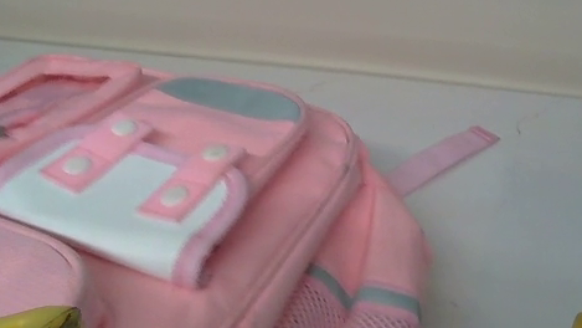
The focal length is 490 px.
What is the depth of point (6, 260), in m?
0.18
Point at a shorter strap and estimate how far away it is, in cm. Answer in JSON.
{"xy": [448, 153], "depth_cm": 43.8}
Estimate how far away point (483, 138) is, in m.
0.46
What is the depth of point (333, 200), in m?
0.27
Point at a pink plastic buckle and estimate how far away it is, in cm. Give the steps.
Pixel: (103, 147)
Edge pixels: (57, 183), (137, 120)
Span in the image = √((137 - 57)² + (183 - 120)²) = 102 px
Actual span ≈ 5.3 cm
Distance = focal length · actual span / span in the image = 490 · 5.3 / 102 = 25.5 cm
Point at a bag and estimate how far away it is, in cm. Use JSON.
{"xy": [225, 236], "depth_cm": 21.9}
